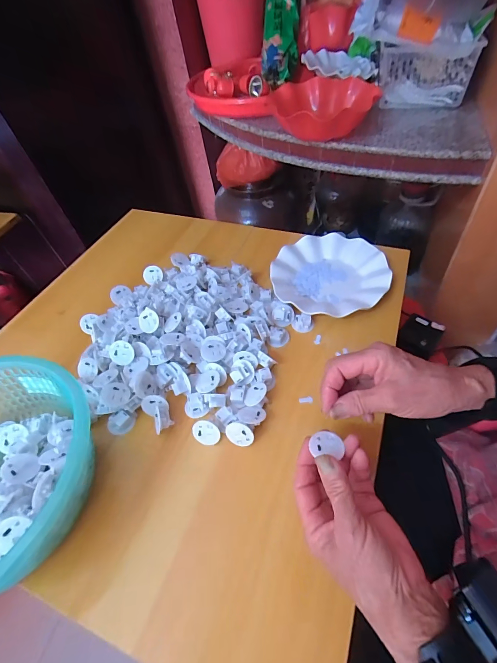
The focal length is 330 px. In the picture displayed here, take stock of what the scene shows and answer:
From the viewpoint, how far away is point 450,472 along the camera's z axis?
381 millimetres

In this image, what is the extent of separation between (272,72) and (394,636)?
1036 mm

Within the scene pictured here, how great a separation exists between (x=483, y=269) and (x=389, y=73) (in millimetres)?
468

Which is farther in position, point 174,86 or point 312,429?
point 174,86

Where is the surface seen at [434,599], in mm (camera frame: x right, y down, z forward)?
(140, 200, 246)

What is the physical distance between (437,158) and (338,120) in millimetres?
199

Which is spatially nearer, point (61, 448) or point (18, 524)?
point (18, 524)

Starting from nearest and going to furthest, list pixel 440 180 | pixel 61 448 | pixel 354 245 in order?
pixel 61 448 < pixel 354 245 < pixel 440 180

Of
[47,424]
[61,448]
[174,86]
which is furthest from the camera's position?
[174,86]

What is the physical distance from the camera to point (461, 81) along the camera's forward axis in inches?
25.33

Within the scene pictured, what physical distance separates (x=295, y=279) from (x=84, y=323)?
1.096 feet

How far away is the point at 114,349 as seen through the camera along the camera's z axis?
43.8 centimetres

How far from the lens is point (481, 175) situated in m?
0.591

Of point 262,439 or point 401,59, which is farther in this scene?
point 401,59

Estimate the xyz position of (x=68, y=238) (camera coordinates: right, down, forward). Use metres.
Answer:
(-0.443, -0.231, 0.829)

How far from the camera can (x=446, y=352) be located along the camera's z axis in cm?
88.1

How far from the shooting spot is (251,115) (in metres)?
0.777

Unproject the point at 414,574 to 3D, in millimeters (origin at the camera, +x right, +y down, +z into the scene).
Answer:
(129, 187, 253)

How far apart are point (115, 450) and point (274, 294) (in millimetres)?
302

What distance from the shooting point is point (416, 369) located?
0.285 m

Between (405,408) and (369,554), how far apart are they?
115 mm

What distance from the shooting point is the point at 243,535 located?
0.342 metres

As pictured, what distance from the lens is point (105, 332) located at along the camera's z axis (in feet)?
1.638
